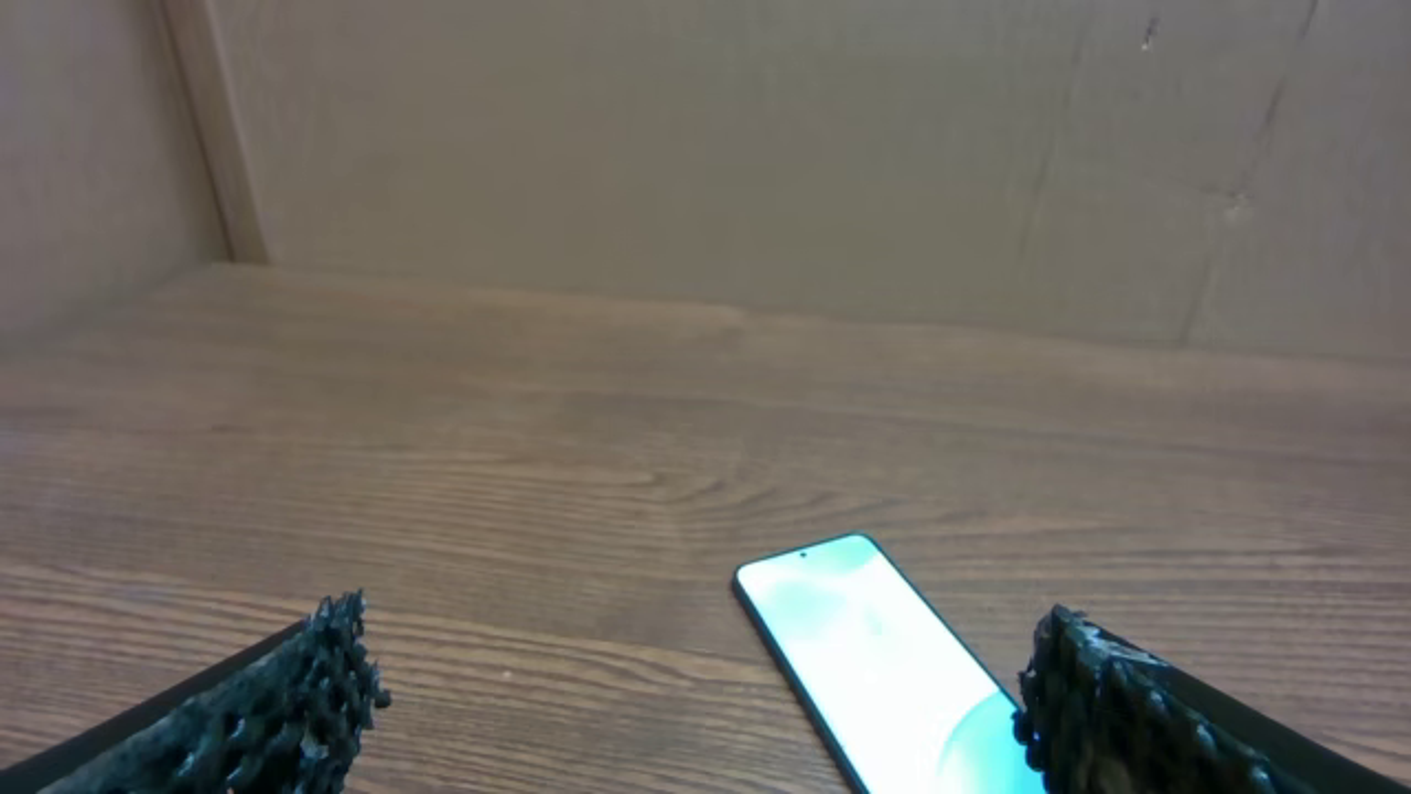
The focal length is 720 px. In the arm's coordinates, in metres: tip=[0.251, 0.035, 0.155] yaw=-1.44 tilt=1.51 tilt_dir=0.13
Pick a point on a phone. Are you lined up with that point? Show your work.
Phone: at (909, 706)
Going straight down, the gripper lands: below the picture
Gap right in the picture ≈ 0.089 m
Gap up in the picture ≈ 0.114 m
Picture right, in the arm's axes = (cos(yaw), sin(yaw)) = (cos(-1.44), sin(-1.44)) = (0.130, -0.991)
Picture up, in the arm's axes = (-sin(yaw), cos(yaw)) = (0.991, 0.130)
Move = gap right * picture right + gap up * picture up = 0.089 * (0.130, -0.991) + 0.114 * (0.991, 0.130) = (0.125, -0.073) m
New position = tip + move = (0.251, 0.035) + (0.125, -0.073) = (0.376, -0.038) m
Distance to move = sqrt(0.125^2 + (-0.073)^2) = 0.145 m
Lined up (within 0.02 m)? 0.145 >= 0.02, so no
